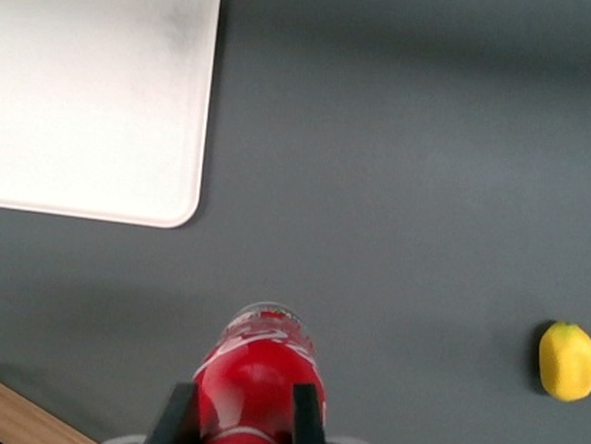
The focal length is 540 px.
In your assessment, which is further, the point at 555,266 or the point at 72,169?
the point at 555,266

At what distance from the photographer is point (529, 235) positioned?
1.890ft

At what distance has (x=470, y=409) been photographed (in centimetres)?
59.9

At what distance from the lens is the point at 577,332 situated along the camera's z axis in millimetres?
557

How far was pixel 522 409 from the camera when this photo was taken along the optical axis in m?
0.60

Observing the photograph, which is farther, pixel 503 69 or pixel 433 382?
pixel 433 382

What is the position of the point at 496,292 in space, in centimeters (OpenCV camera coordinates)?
(21.3, 7.6, 58.2)

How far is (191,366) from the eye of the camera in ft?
1.90

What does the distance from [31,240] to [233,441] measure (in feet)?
1.63

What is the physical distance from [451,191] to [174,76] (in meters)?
0.30

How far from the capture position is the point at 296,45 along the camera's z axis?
0.54 m

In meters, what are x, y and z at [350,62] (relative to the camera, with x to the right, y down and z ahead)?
(0.054, -0.159, 0.545)

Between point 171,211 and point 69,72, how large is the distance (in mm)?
173

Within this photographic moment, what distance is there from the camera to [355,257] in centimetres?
57.1

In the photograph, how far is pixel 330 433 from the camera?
1.956 ft

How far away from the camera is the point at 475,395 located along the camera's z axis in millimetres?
597

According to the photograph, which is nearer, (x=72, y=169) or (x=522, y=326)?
(x=72, y=169)

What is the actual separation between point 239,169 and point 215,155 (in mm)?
28

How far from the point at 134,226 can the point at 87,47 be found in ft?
0.61

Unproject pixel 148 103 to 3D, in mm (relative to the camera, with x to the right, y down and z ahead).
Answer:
(-149, -120, 540)

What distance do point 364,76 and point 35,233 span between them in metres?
0.38
